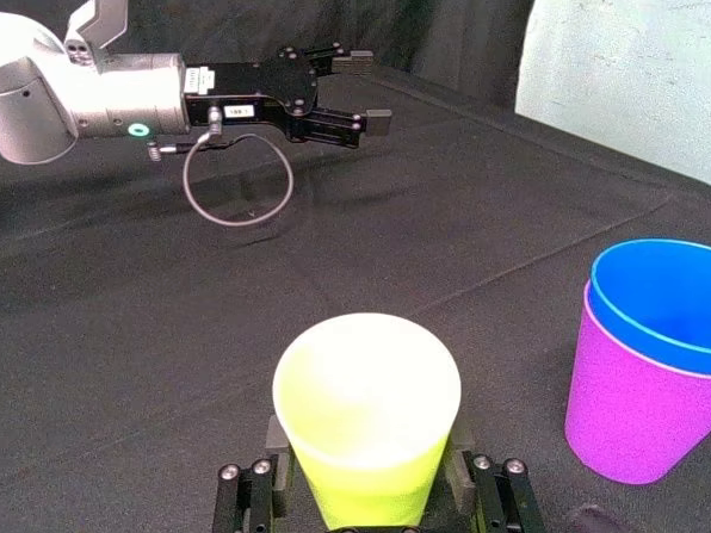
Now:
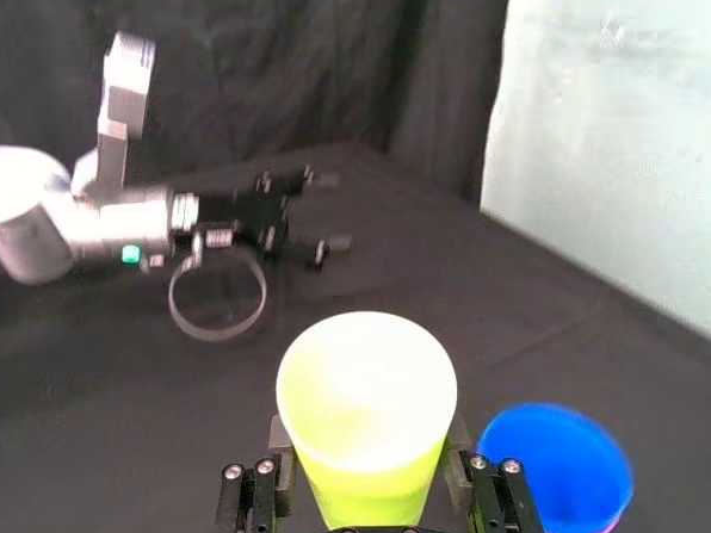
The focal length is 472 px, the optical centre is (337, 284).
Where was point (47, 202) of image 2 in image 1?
[38, 60]
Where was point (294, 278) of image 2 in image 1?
[320, 180]
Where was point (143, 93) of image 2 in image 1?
out of view
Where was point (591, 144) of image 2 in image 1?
[641, 50]
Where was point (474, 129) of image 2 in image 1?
[508, 41]
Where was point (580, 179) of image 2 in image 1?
[626, 93]
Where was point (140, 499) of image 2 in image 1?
[158, 387]
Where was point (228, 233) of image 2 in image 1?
[249, 104]
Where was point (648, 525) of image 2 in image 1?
out of view
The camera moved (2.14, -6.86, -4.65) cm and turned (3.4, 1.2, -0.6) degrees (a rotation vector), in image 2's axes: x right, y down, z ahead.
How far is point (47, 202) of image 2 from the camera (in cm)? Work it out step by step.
In image 1: (38, 60)
Lens distortion: small
Without the rotation = (38, 60) rotated by (-3.4, -1.2, 0.6) degrees = (34, 88)
Parallax in y = 88 - 202 = -114 px
Pixels from centre = 88 - 284 = -196 px
Depth = (focal length * move down - pixels from centre * move ahead) / parallax = (472 * (-6.86) - (-196) * (-4.65)) / (-114) = (-3237.92 - 911.4) / (-114) = -4149.32 / (-114) = 36.4 cm
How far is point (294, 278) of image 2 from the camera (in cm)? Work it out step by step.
In image 1: (320, 180)
Lens distortion: small
Without the rotation = (320, 180) rotated by (-3.4, -1.2, 0.6) degrees = (311, 209)
Parallax in y = 209 - 278 = -69 px
Pixels from centre = 209 - 284 = -75 px
Depth = (focal length * move down - pixels from centre * move ahead) / parallax = (472 * (-6.86) - (-75) * (-4.65)) / (-69) = (-3237.92 - 348.75) / (-69) = -3586.67 / (-69) = 52.0 cm
